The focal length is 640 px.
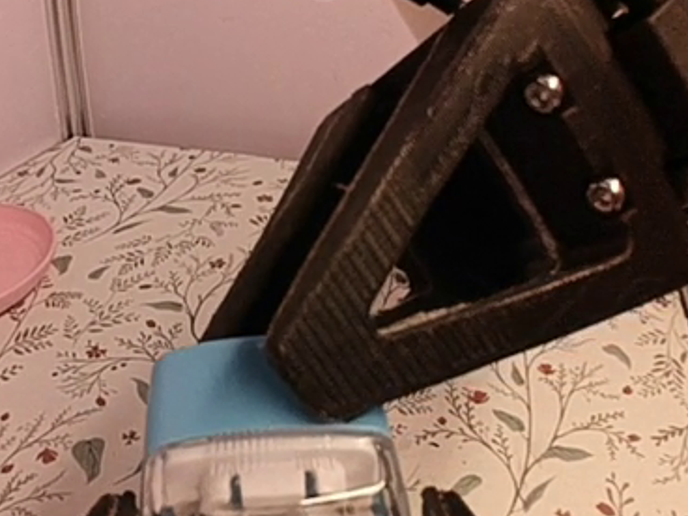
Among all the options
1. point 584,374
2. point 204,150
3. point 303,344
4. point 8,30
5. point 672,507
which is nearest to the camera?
point 303,344

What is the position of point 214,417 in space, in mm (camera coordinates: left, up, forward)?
(18, -23, 90)

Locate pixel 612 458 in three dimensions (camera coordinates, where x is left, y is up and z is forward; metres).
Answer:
(-0.155, -0.116, 0.335)

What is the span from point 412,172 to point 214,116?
2.306 feet

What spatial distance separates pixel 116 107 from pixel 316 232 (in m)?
0.740

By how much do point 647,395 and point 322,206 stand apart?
0.328 meters

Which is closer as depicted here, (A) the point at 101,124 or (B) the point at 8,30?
(B) the point at 8,30

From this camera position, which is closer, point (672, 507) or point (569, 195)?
point (569, 195)

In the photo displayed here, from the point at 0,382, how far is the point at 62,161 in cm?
39.7

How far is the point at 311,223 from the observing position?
0.138 m

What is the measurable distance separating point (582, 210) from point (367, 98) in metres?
0.062

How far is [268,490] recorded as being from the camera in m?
0.084

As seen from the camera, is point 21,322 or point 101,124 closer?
point 21,322

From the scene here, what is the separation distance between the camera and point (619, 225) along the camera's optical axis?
0.107m

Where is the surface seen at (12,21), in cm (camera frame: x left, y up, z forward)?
(39.7, 28.2, 65.6)

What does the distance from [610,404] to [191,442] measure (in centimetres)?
34.9

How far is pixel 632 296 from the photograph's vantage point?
0.106 metres

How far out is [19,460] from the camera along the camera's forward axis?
12.40 inches

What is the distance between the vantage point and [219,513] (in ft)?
0.270

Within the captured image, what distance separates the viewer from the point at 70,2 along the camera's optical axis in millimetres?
727

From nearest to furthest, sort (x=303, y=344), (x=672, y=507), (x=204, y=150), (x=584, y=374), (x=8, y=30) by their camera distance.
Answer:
(x=303, y=344) → (x=672, y=507) → (x=584, y=374) → (x=8, y=30) → (x=204, y=150)

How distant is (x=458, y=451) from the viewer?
1.127 ft

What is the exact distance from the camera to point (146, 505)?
0.086 meters
